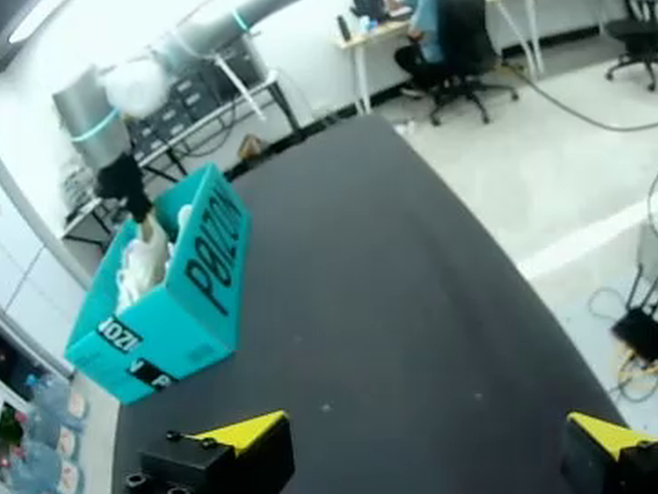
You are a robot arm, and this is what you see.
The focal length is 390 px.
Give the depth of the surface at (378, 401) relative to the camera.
38.5 centimetres
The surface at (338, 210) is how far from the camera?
70.8 centimetres
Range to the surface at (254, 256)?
73.1 centimetres
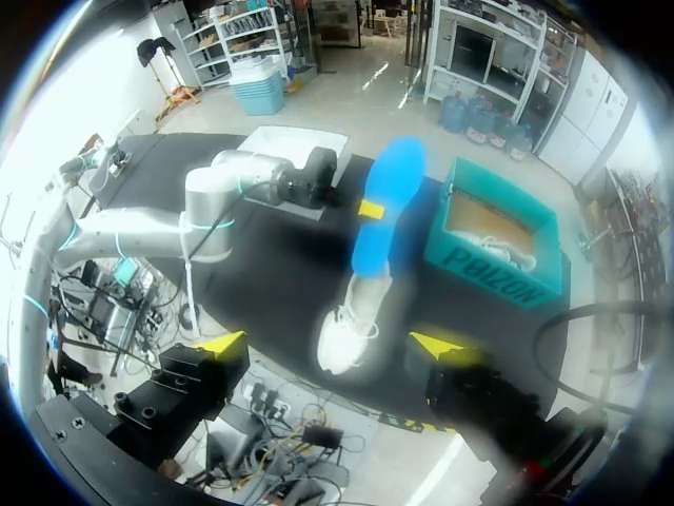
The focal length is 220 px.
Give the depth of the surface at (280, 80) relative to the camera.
200.8 centimetres
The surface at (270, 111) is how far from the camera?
220.4 centimetres
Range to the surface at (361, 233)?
37.2 centimetres
